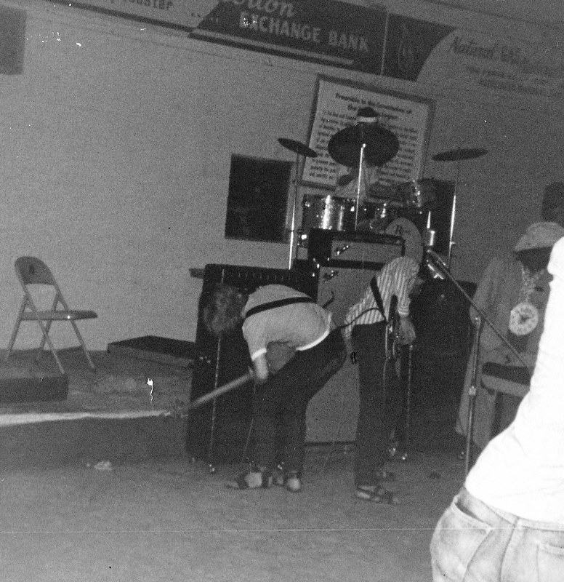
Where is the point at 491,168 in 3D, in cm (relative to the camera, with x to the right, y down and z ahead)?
(225, -131, 1035)

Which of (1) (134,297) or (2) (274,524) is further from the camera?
(1) (134,297)

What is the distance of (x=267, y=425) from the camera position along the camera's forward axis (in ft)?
18.8

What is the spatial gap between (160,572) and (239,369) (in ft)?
6.56

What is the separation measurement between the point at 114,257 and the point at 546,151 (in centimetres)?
519

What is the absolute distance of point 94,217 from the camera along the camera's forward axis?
26.8 ft

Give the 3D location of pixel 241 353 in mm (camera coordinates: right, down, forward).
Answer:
(-255, 392, 6090)

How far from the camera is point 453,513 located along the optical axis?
1778 mm

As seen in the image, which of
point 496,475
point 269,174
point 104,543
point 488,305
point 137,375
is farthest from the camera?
point 269,174

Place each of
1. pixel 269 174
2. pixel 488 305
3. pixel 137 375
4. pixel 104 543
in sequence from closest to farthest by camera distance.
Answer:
pixel 104 543 < pixel 488 305 < pixel 137 375 < pixel 269 174

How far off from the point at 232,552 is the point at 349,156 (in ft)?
13.0

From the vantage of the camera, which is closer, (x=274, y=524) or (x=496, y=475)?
(x=496, y=475)

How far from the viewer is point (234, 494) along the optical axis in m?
5.64

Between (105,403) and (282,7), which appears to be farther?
(282,7)

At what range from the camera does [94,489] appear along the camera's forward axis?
5465 millimetres

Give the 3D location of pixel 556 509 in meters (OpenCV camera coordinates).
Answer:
(0.48, 0.38, 1.69)

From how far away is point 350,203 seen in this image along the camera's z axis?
24.5ft

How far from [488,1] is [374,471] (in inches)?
208

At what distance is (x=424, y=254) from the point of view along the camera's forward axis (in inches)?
270

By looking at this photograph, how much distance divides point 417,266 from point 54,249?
344 cm

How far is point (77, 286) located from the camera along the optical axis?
8172 mm

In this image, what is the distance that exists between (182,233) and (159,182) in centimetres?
50

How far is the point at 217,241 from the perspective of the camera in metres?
8.81
